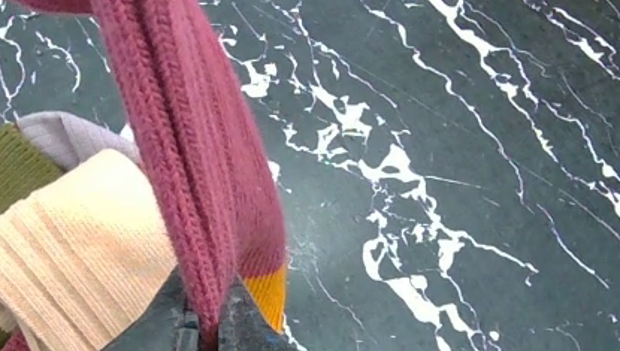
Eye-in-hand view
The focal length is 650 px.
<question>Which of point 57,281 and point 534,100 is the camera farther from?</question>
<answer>Looks like point 534,100.</answer>
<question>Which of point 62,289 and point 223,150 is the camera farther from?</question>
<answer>Looks like point 62,289.</answer>
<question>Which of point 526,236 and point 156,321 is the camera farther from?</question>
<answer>Looks like point 526,236.</answer>
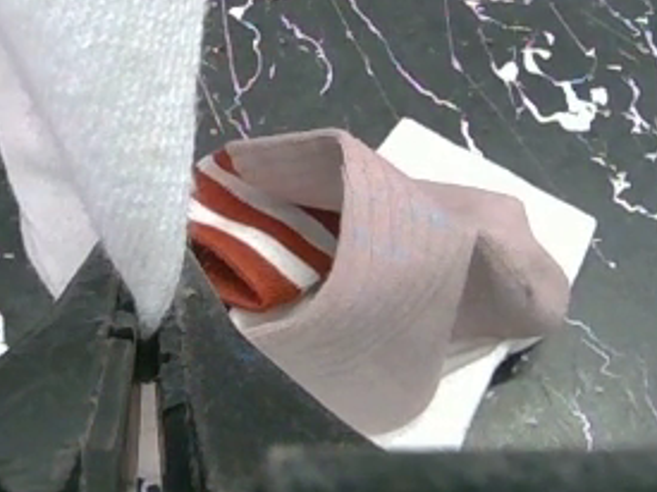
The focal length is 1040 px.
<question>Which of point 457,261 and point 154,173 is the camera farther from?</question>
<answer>Looks like point 457,261.</answer>
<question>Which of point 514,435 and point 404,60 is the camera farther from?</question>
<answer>Looks like point 404,60.</answer>
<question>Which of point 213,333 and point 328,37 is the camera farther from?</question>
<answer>Looks like point 328,37.</answer>
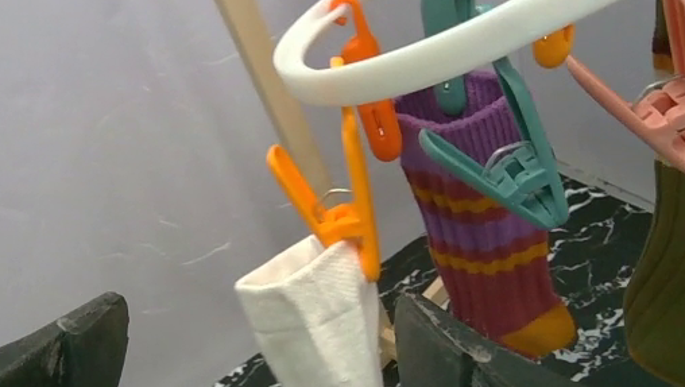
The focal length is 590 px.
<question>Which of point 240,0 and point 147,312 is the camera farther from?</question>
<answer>Looks like point 147,312.</answer>
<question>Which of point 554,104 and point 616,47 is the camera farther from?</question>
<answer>Looks like point 554,104.</answer>
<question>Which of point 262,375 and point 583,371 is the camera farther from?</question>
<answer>Looks like point 262,375.</answer>
